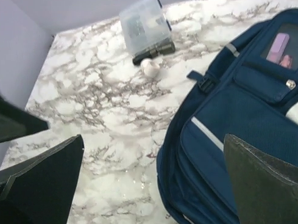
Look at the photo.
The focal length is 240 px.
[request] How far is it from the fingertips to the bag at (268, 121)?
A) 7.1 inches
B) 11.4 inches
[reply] B
